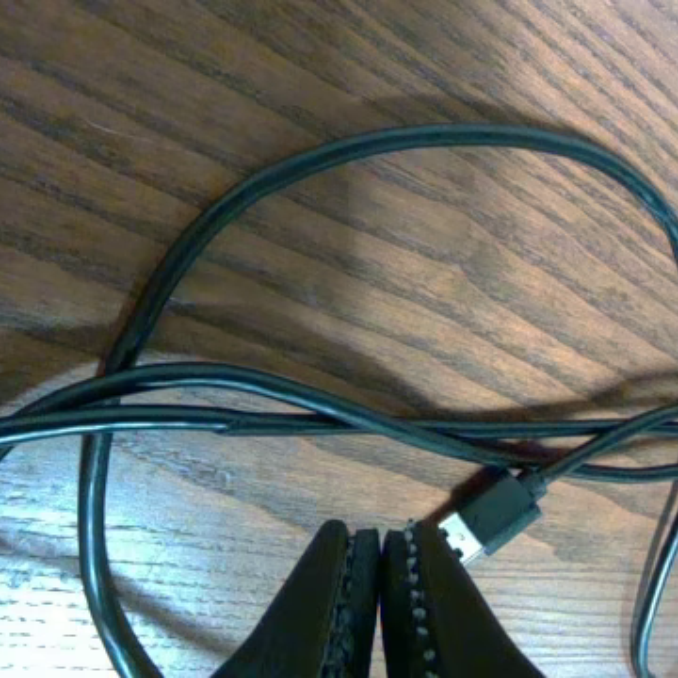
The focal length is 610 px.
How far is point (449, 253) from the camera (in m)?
0.139
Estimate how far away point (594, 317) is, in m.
0.164
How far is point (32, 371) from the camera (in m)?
0.106
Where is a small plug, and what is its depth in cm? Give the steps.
Location: (500, 511)
Edge pixels: (477, 495), (511, 537)
Apparent size = √((511 - 477)² + (537 - 495)²) = 54 px
True size ≈ 1.4 cm
Distance = focal length × true size / apparent size = 610 × 1.4 / 54 = 15.8 cm
